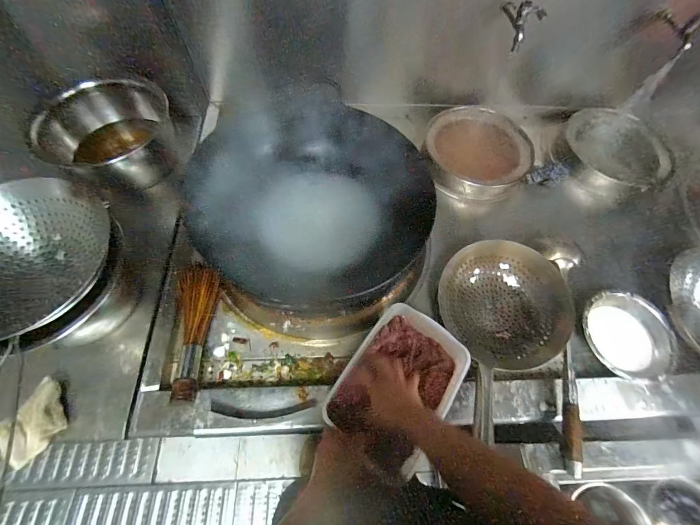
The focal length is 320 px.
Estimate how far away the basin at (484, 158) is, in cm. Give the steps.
Endpoints: (421, 149), (534, 149)
Actual span ≈ 32.5 cm
Apparent span = 534 − 421 = 113 px
Distance = focal length × actual span ÷ apparent span = 320 × 32.5 ÷ 113 = 92.0 cm
